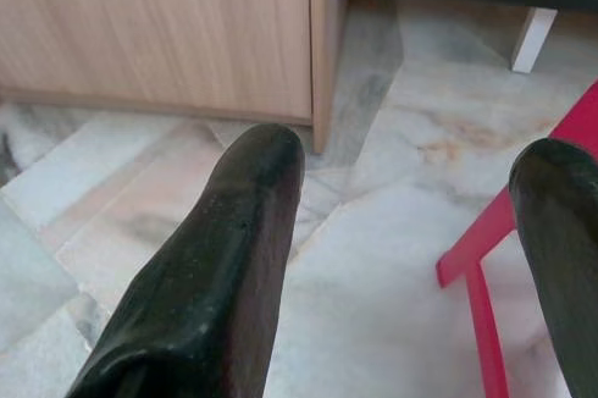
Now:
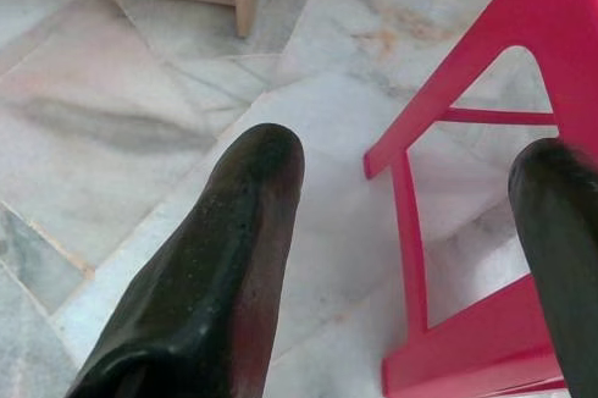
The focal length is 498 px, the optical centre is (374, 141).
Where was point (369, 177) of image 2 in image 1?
[442, 285]
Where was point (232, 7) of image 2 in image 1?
[310, 127]
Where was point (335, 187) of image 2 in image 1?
[409, 296]
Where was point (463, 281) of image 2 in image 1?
[546, 397]
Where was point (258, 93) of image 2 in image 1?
[333, 205]
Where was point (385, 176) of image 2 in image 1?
[459, 284]
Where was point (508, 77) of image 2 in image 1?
hidden
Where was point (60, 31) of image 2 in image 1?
[161, 155]
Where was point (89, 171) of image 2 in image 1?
hidden
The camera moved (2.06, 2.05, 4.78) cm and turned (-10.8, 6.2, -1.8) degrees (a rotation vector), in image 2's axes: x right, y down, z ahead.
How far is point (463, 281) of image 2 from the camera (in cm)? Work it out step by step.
In image 1: (546, 397)
Lens distortion: small
Without the rotation = (546, 397) rotated by (10.8, -6.2, 1.8) degrees = (472, 286)
Shift in x = 472 − 463 = 9 px, too small to triangulate
Depth by eye ≈ 64.7 cm
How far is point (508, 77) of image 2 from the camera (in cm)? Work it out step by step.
In image 1: hidden, so can't triangulate
Depth by eye ≈ 81.9 cm
